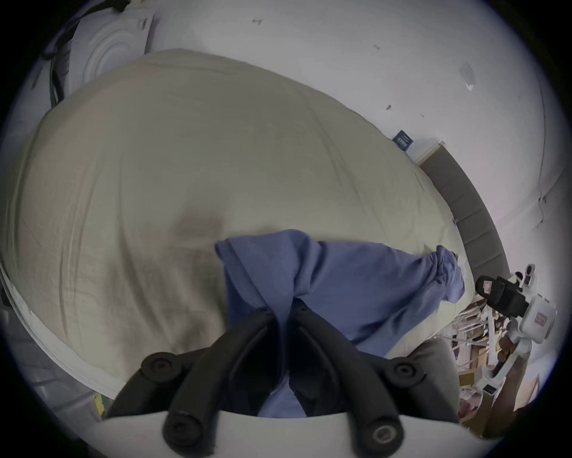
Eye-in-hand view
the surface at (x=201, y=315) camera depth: 4.5 inches.
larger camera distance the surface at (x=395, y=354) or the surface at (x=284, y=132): The surface at (x=284, y=132).
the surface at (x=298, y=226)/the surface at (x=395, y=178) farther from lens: The surface at (x=395, y=178).
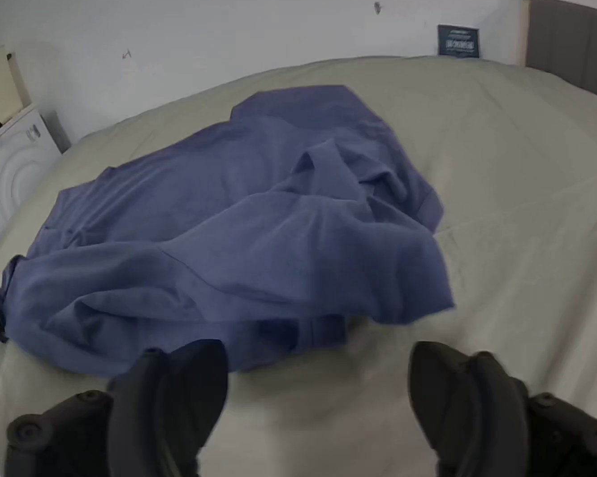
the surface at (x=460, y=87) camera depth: 14.1 inches.
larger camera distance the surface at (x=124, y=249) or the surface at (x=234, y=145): The surface at (x=234, y=145).
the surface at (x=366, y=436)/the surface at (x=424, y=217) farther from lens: The surface at (x=424, y=217).
